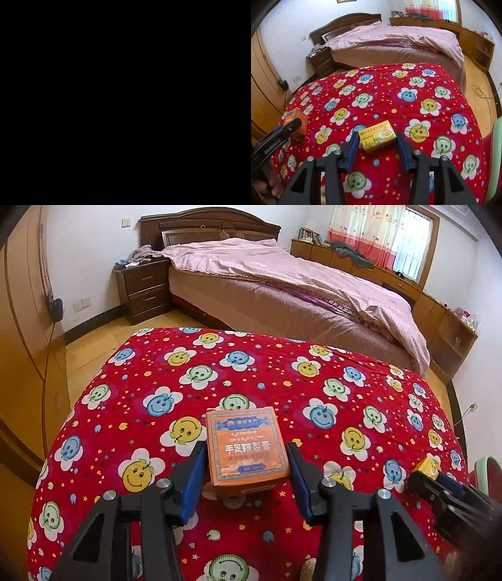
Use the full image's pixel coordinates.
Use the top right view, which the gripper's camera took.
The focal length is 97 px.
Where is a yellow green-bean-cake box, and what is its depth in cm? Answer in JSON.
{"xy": [378, 135], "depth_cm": 11.2}
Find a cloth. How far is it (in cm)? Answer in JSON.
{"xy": [392, 94], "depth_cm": 18.0}
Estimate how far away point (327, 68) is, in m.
1.49
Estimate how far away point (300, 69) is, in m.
1.33
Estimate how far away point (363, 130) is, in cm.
12.0
